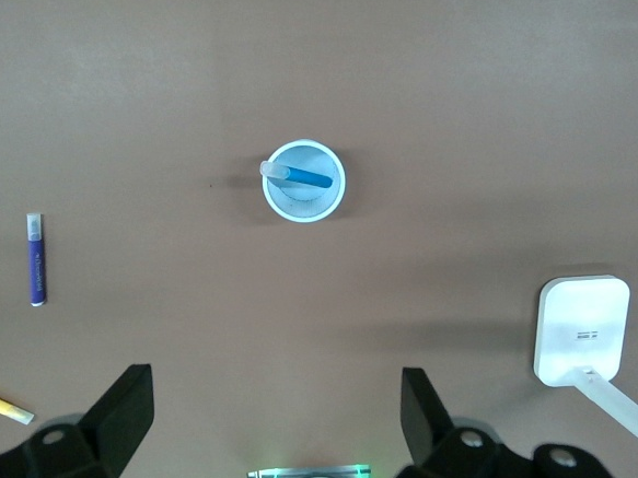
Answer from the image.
**Give the end-effector-frame move to the blue cup at pixel (303, 202), all three parts. In centimeters, please. Just the number. Positive means right and up and forward.**
(0.8, 4.2, 39.2)

